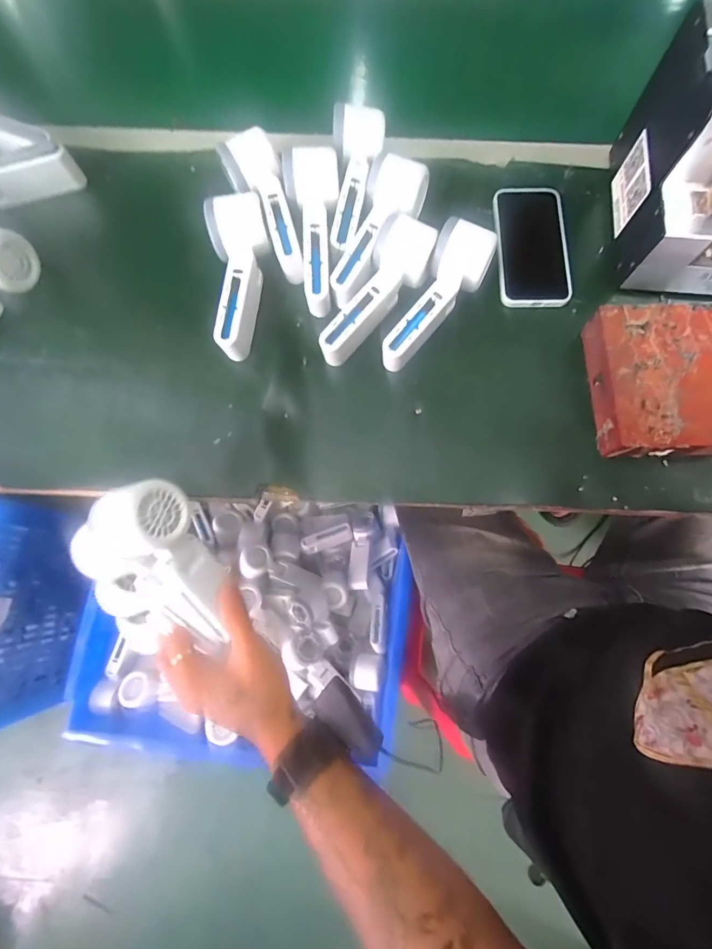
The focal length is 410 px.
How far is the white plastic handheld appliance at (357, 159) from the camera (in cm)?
40.8
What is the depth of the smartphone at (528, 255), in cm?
44.1
